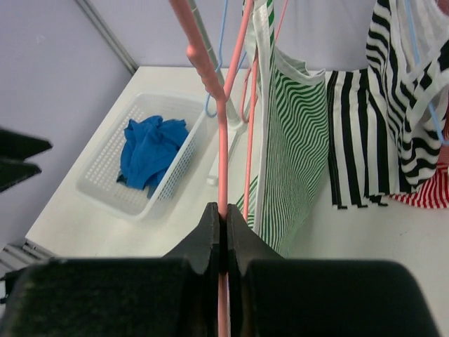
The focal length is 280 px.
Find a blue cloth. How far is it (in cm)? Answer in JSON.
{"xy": [155, 140], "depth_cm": 66.0}
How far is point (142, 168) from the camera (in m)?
0.659
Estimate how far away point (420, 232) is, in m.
0.495
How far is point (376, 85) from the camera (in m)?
0.609
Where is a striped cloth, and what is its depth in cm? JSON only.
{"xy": [384, 152], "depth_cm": 56.6}
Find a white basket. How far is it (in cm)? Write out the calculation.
Location: (128, 203)
Edge pixels: (110, 211), (179, 95)
Apparent size = √((179 − 110)² + (211 − 95)²) = 135 px
Physical size ≈ 34.2 cm
Depth = focal length × physical size ÷ apparent size = 280 × 34.2 ÷ 135 = 70.9 cm
